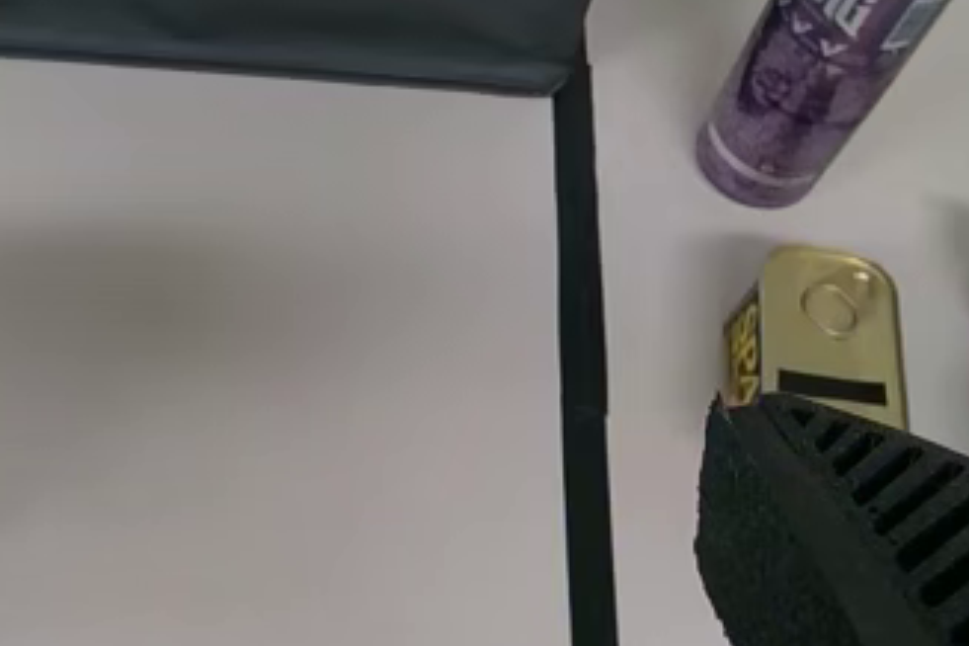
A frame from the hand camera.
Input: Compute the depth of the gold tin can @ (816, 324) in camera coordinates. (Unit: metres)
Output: 0.448 m.
